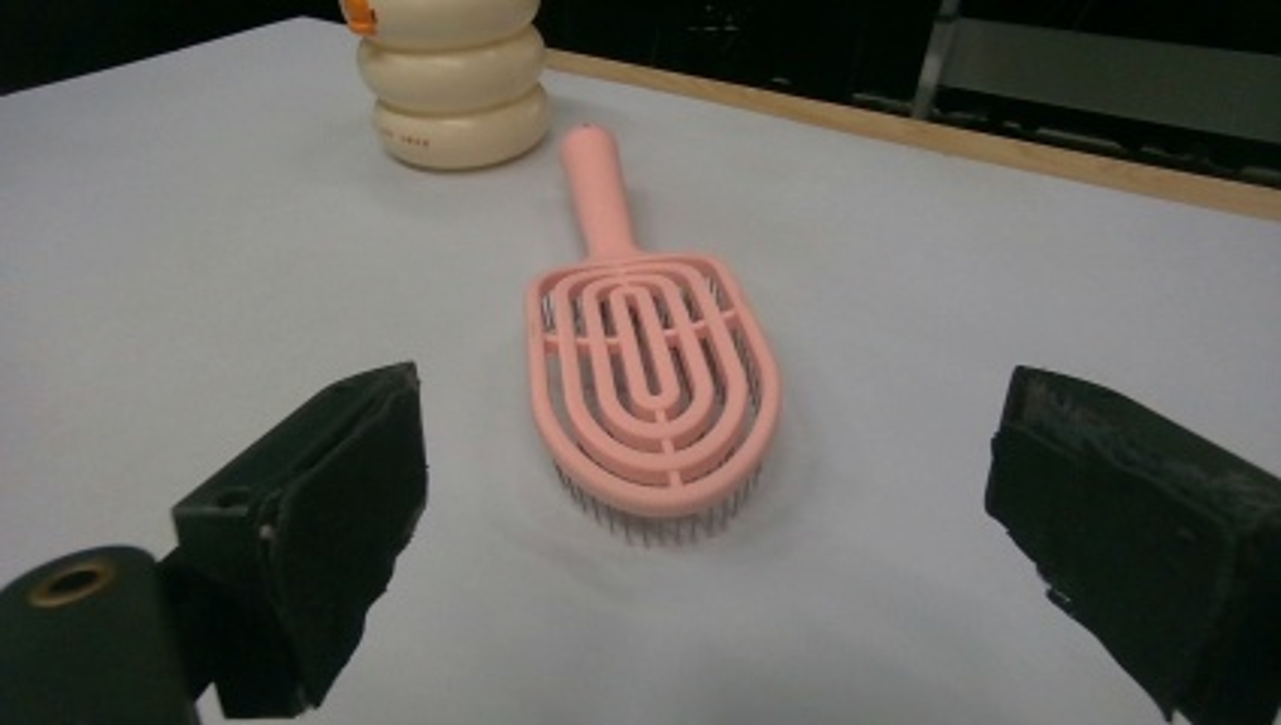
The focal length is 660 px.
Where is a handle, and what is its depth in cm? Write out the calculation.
Position in the image: (590, 152)
Endpoints: (576, 197), (623, 187)
Size in the image = sqrt((623 - 576)**2 + (197 - 187)**2) = 48 px
True size ~ 2.2 cm
Depth = focal length * true size / size in the image = 660 * 2.2 / 48 = 30.3 cm
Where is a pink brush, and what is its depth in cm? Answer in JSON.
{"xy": [651, 360], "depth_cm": 20.7}
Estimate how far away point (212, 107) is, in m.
0.453
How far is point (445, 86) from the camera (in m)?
0.336
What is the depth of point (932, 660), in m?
0.165
